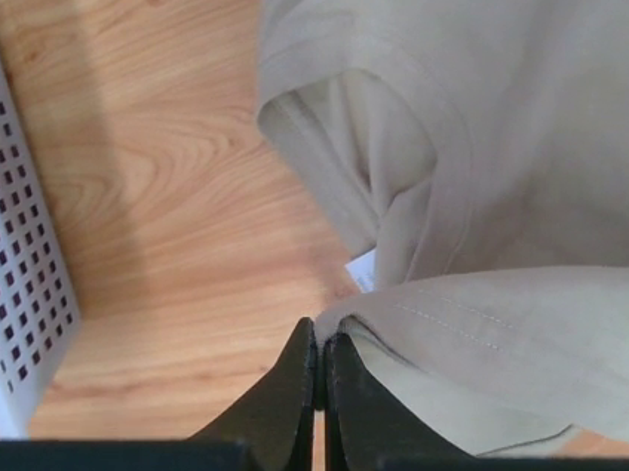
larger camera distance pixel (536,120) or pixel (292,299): pixel (292,299)
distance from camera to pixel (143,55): 28.1 cm
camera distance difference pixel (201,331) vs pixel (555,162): 7.9 cm
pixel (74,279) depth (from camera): 33.8 cm
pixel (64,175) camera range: 31.5 cm
